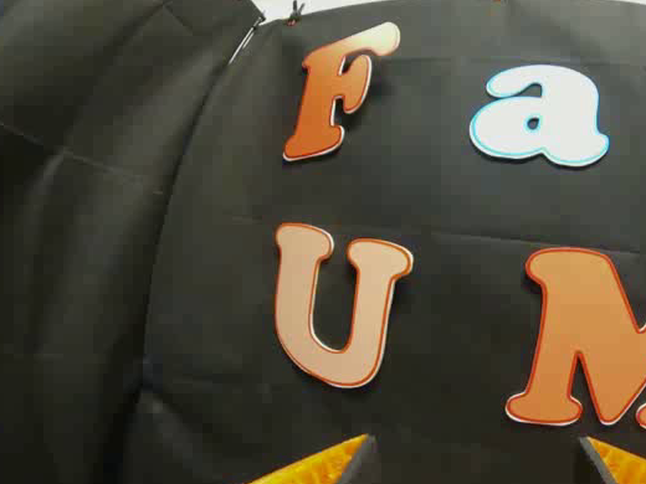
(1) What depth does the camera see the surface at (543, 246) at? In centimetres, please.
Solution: Around 53.8 cm
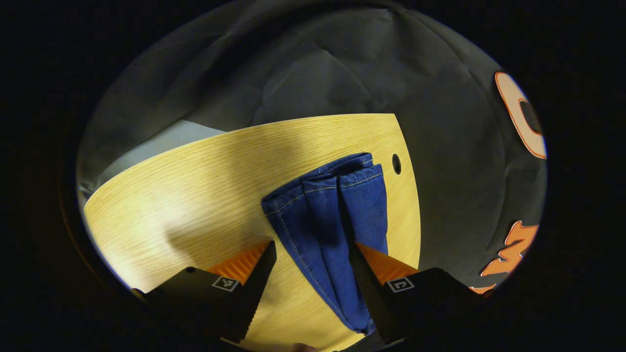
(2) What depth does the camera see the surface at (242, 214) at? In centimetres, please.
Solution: Around 13.5 cm
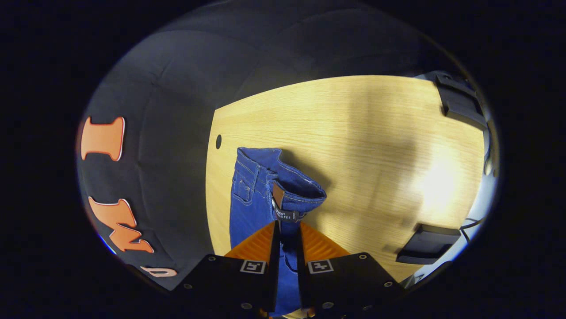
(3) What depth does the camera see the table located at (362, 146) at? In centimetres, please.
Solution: Around 14.6 cm
